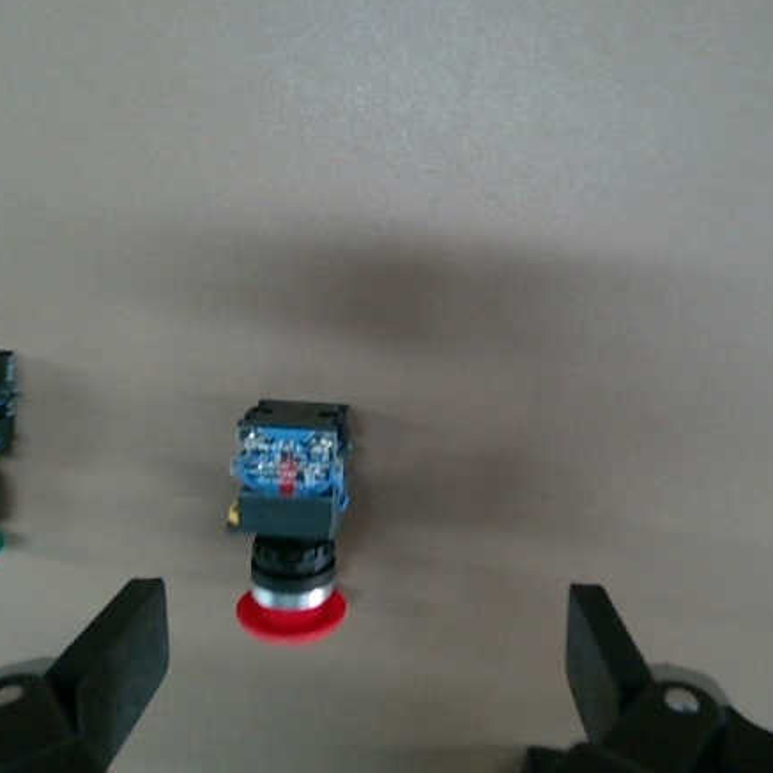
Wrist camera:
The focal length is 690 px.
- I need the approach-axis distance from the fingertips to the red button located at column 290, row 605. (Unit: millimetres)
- 65 mm
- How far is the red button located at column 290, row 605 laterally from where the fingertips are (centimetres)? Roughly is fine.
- left 3 cm
